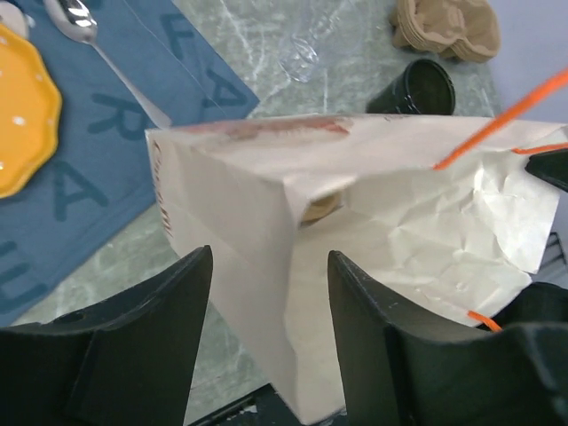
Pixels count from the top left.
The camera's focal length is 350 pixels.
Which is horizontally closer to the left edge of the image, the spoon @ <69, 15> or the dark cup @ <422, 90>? the spoon
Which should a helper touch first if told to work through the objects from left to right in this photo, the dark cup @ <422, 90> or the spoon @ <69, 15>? the spoon
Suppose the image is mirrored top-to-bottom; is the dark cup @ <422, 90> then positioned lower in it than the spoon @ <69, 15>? no
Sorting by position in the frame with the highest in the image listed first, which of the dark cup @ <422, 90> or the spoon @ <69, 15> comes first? the spoon
